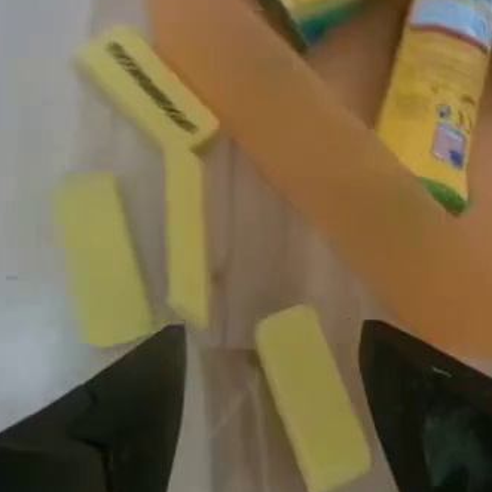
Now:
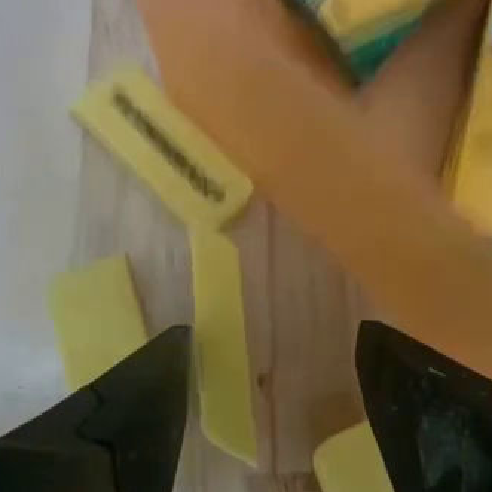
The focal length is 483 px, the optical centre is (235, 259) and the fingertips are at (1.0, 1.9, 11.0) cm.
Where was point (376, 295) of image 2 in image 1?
[314, 217]
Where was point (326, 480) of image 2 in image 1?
[265, 352]
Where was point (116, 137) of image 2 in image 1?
[110, 77]
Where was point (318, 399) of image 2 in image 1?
[263, 292]
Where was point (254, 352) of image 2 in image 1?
[211, 253]
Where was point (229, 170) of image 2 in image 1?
[199, 107]
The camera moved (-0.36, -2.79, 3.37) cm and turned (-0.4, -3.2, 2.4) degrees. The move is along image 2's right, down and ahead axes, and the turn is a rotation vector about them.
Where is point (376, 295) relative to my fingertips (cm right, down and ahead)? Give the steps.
Same point in image 1: (314, 217)
Lens distortion: small
With the camera's turn undone = (314, 217) rotated by (0.4, 3.2, -2.4) degrees = (340, 209)
Parallax in y = 209 - 295 = -86 px
Pixels from centre = 209 - 259 = -50 px
Depth = (focal length · move down - pixels from centre · move ahead) / parallax = (483 · (-2.79) - (-50) · 3.37) / (-86) = (-1347.57 - (-168.5)) / (-86) = -1179.07 / (-86) = 13.7 cm
Right of the camera = (x - centre x) · depth / focal length = (376 - 235) · 13.7 / 483 = 4.0 cm
Down from the camera = (y - centre y) · depth / focal length = (295 - 259) · 13.7 / 483 = 1.0 cm
Offset = (right, down, depth) - fingertips = (4.0, 1.0, 13.7) - (1.0, 1.9, 11.0) = (3.0, -0.9, 2.7) cm
Between the fingers? no
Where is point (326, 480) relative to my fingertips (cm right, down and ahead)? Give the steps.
Same point in image 1: (265, 352)
Lens distortion: small
With the camera's turn undone = (265, 352) rotated by (0.4, 3.2, -2.4) degrees = (296, 347)
Parallax in y = 347 - 480 = -133 px
Pixels from centre = 347 - 259 = 88 px
Depth = (focal length · move down - pixels from centre · move ahead) / parallax = (483 · (-2.79) - 88 · 3.37) / (-133) = (-1347.57 - 296.56) / (-133) = -1644.13 / (-133) = 12.4 cm
Right of the camera = (x - centre x) · depth / focal length = (326 - 235) · 12.4 / 483 = 2.3 cm
Down from the camera = (y - centre y) · depth / focal length = (480 - 259) · 12.4 / 483 = 5.7 cm
Offset = (right, down, depth) - fingertips = (2.3, 5.7, 12.4) - (1.0, 1.9, 11.0) = (1.3, 3.8, 1.4) cm
Between the fingers? no
